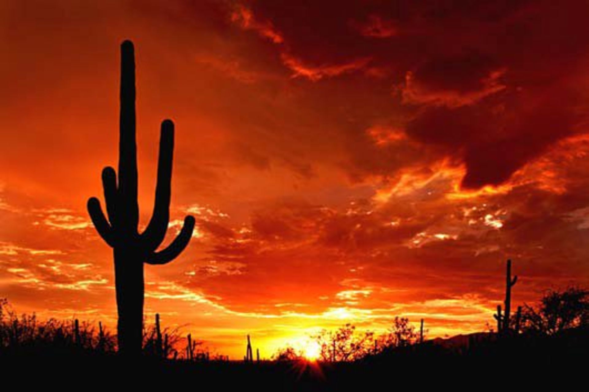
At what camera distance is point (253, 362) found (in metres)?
24.2

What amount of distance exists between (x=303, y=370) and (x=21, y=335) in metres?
9.71

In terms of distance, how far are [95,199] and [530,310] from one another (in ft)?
100

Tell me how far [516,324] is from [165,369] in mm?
14295

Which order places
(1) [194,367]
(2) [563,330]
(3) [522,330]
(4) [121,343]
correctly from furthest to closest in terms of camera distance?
1. (3) [522,330]
2. (2) [563,330]
3. (1) [194,367]
4. (4) [121,343]

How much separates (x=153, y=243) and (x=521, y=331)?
16638 millimetres

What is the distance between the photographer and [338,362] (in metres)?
25.0

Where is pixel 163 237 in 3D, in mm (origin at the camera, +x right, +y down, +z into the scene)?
(-2309, 721, 9992)

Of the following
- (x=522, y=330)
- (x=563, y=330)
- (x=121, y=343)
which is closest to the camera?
(x=121, y=343)

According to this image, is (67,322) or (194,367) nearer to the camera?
(194,367)

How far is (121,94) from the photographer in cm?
1012

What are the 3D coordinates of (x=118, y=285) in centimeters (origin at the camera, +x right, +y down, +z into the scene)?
(-296, 150, 957)

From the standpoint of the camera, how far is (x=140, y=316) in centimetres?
967

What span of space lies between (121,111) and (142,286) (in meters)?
3.11

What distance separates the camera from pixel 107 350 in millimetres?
15727

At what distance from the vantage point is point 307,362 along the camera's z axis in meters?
25.2

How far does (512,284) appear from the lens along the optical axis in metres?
26.4

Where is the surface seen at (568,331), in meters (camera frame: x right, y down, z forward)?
(8.91, 4.41, 18.45)

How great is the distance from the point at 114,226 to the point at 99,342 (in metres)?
7.41

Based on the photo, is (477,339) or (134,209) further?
(477,339)

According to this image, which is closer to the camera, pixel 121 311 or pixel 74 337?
pixel 121 311

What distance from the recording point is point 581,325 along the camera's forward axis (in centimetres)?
2392

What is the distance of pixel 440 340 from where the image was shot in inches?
688
